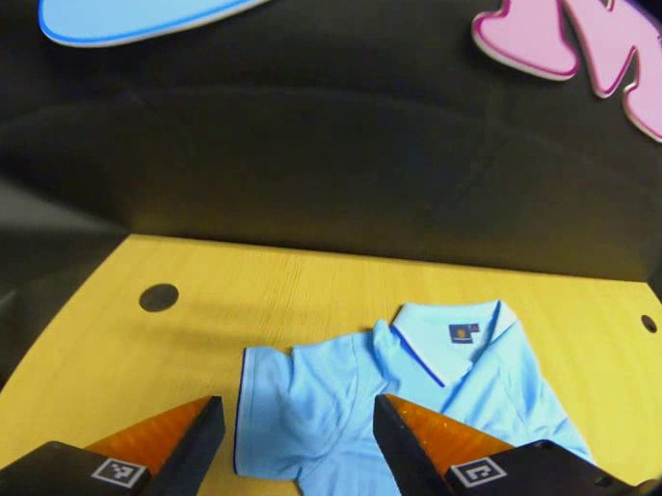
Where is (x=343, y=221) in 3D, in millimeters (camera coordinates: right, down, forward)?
(16, -36, 377)

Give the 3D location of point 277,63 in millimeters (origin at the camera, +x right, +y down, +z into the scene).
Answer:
(-41, -181, 218)

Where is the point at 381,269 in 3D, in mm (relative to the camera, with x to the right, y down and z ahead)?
(70, 33, 425)

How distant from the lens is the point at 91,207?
35.7cm

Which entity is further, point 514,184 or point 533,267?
point 533,267

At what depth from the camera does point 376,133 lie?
0.274m

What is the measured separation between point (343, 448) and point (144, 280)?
0.341 metres

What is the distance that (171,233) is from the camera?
1.364 feet

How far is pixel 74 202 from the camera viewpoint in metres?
0.341

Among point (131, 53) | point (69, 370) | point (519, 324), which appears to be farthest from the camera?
point (519, 324)

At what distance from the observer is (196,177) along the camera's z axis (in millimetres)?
324

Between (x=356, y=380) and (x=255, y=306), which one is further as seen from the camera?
(x=255, y=306)

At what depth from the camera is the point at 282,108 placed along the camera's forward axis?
0.835 ft

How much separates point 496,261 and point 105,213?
0.601m

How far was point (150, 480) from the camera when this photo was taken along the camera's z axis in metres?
0.055

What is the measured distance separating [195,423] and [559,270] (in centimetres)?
56.6

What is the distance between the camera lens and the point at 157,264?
39.1 cm

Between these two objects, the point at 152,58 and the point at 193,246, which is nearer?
the point at 152,58

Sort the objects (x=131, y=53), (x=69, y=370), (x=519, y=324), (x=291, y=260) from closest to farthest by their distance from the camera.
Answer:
(x=131, y=53), (x=69, y=370), (x=519, y=324), (x=291, y=260)

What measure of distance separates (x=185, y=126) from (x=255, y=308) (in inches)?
9.58

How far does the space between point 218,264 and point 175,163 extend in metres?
0.169

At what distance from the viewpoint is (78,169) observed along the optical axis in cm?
29.3

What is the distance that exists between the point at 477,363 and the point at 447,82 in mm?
316
